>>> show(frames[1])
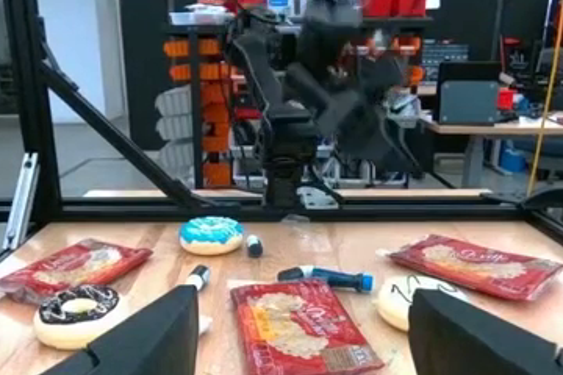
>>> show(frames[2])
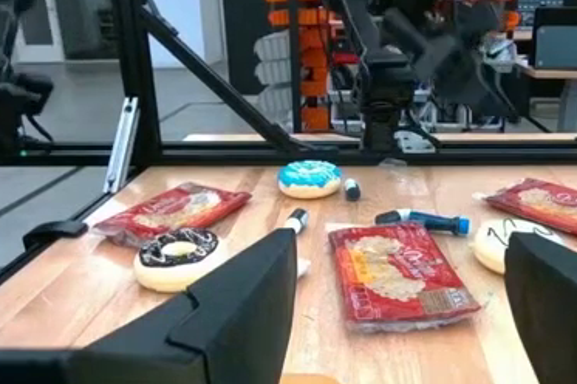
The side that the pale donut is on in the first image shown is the left.
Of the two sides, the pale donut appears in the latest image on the left.
